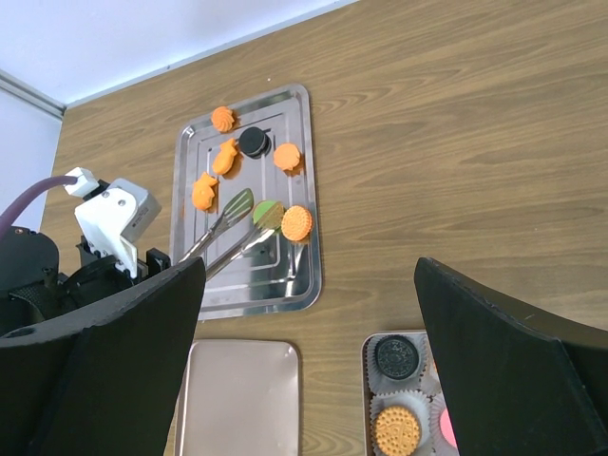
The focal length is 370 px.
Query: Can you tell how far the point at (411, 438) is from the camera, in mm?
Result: 385 mm
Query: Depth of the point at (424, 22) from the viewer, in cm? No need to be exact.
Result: 53 cm
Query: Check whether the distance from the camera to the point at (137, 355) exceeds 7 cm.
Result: yes
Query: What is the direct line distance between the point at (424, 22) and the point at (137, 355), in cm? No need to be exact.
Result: 58 cm
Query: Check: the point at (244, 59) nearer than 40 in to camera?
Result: yes
